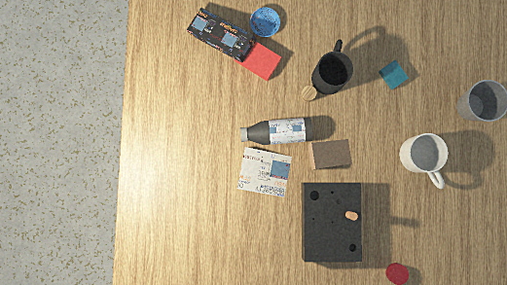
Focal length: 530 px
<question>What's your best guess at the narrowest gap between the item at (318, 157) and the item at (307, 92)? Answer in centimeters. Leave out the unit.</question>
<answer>9.0</answer>
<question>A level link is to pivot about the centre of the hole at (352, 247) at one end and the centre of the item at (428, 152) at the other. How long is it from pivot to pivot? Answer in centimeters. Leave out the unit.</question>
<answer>24.3</answer>
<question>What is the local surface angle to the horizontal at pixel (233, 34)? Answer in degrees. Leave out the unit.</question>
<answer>16</answer>
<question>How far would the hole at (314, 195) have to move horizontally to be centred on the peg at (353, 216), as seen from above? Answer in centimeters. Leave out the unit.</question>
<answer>7.9</answer>
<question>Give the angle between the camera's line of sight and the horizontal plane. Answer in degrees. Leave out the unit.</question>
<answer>86</answer>
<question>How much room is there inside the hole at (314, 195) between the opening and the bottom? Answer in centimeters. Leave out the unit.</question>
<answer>3.2</answer>
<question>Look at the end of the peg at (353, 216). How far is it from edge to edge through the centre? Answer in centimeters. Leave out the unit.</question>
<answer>1.5</answer>
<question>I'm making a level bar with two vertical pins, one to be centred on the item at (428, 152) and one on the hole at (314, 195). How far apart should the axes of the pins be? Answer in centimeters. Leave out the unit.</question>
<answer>24.4</answer>
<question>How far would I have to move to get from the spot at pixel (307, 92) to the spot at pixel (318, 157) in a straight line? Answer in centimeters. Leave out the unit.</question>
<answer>13.9</answer>
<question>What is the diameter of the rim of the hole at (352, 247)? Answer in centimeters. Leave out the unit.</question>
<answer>1.6</answer>
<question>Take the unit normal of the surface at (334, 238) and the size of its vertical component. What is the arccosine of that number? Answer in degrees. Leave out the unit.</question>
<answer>0</answer>
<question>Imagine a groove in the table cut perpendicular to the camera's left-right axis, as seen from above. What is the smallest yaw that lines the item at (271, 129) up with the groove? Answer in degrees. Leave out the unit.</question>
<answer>82</answer>
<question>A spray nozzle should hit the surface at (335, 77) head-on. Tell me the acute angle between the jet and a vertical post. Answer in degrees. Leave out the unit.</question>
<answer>0</answer>
